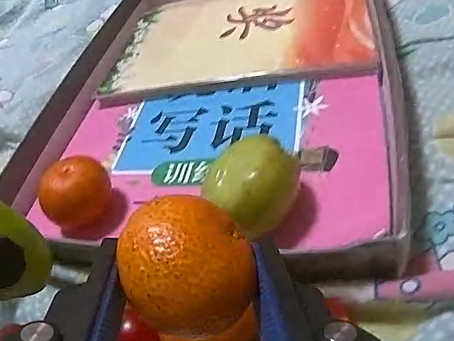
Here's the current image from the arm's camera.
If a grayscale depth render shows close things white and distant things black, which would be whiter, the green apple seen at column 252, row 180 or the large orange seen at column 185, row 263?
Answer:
the large orange
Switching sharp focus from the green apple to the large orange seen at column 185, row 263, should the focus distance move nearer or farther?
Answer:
nearer
